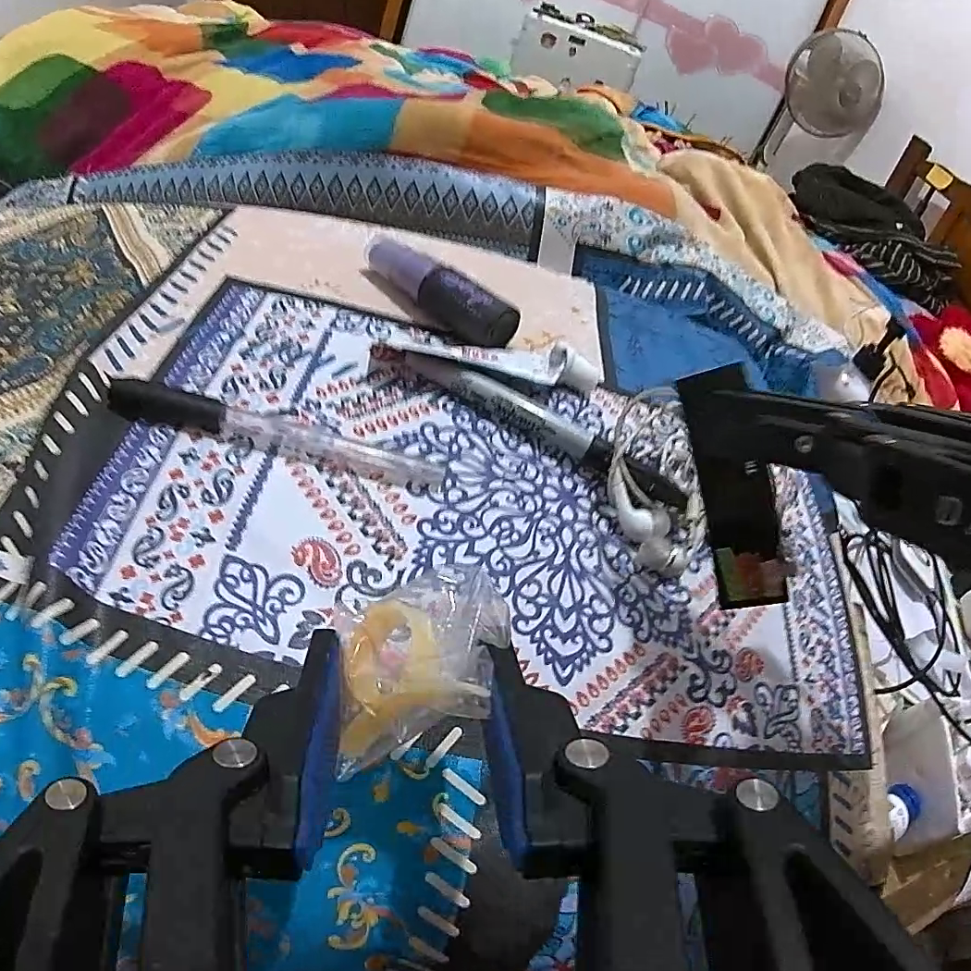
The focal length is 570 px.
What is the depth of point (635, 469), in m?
0.203
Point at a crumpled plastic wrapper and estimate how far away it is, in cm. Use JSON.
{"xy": [411, 665], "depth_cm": 11.4}
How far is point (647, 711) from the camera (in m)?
0.160
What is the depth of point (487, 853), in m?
0.128
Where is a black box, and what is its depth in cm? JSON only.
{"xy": [734, 499], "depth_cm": 15.7}
